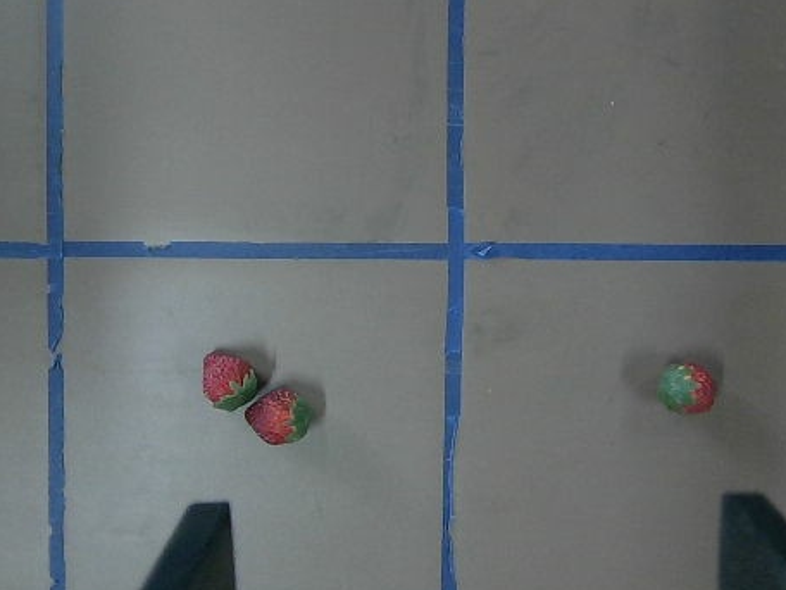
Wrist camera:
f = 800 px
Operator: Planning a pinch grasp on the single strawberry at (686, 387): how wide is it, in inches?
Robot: 1.3 in.
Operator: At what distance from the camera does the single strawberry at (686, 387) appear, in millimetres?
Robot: 461 mm.
